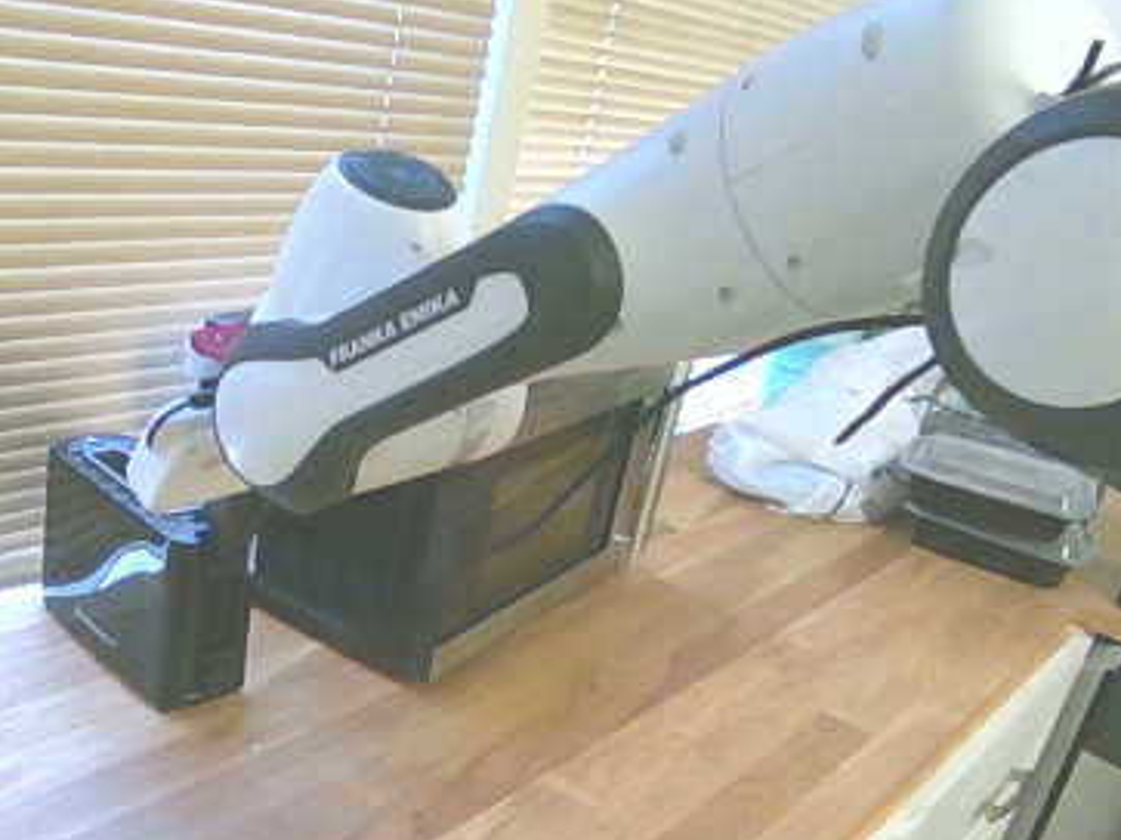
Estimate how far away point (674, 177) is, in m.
0.471
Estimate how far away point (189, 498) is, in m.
0.791
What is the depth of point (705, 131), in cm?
46.5
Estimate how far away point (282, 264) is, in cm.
69.9
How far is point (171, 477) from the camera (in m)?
0.757
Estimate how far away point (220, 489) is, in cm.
80.5
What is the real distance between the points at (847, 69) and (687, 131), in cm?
6.9
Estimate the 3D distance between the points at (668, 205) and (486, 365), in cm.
9.7
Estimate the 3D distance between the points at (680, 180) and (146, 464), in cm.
40.4
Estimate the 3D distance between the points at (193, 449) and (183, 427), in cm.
1.4
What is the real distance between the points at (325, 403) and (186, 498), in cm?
23.5
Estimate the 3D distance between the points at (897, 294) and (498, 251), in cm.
15.3
